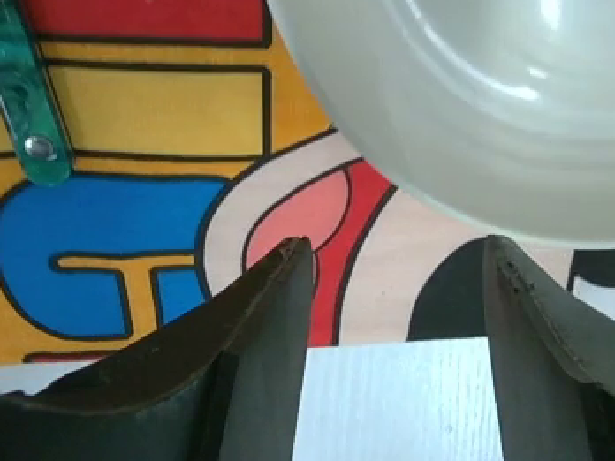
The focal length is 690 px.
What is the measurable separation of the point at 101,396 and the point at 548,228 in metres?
0.141

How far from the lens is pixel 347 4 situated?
15.1cm

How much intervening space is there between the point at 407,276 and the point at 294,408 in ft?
0.300

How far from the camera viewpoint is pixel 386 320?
8.95 inches

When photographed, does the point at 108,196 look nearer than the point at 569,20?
No

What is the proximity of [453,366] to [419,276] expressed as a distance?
0.047 meters

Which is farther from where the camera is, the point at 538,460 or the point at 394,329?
the point at 394,329

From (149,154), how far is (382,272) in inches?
3.10

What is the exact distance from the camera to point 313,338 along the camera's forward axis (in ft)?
0.750

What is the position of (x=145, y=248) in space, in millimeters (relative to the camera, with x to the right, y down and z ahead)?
(-45, 4, 202)

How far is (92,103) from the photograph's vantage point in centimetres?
17.5

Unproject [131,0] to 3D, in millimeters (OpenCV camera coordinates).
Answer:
(-40, -53, 160)

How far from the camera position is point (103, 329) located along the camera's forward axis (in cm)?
21.9

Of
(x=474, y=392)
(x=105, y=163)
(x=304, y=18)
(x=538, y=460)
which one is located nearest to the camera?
(x=538, y=460)

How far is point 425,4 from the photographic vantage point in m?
0.160

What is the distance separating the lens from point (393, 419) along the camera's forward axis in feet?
0.850

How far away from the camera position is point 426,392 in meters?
0.252

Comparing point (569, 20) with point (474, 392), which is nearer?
point (569, 20)

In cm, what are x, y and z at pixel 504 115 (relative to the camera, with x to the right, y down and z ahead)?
(5.3, -3.1, 17.9)

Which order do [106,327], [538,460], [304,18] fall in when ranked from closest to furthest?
[538,460]
[304,18]
[106,327]

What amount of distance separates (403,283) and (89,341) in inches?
3.82

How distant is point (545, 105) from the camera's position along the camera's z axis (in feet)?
0.590

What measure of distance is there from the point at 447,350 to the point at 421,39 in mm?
119
